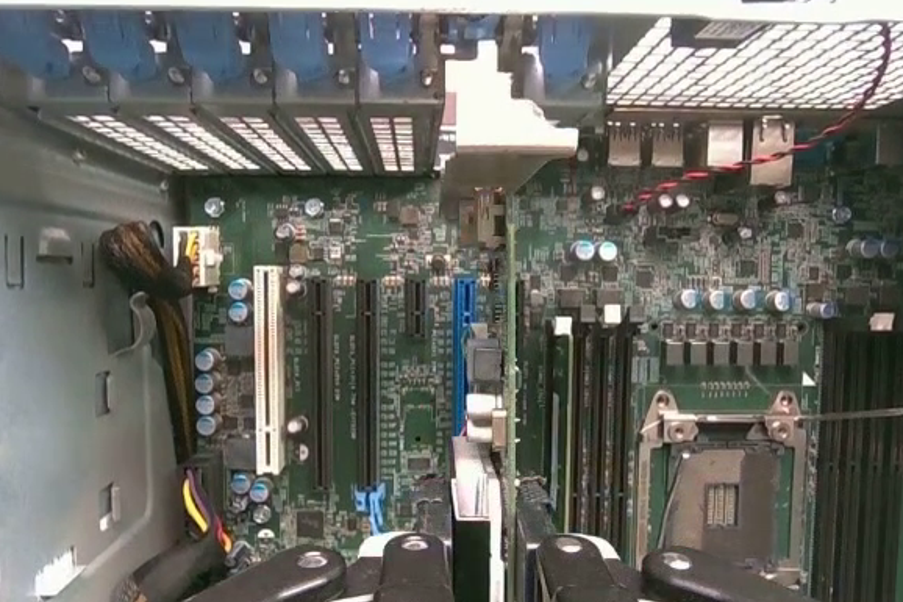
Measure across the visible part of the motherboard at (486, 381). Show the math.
True size ≈ 27.0 cm
Edges: (200, 398), (821, 363)
Size in pixels = √((821 − 200)² + (398 − 363)²) = 622 px
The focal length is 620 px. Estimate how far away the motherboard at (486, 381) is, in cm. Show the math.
Depth = focal length × true size ÷ size in pixels = 620 × 27.0 ÷ 622 = 26.9 cm
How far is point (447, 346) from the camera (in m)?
0.265
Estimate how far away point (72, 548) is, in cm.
18.5
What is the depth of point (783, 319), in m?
0.269
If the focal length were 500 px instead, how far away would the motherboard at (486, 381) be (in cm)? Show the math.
Depth = focal length × true size ÷ size in pixels = 500 × 27.0 ÷ 622 = 21.7 cm
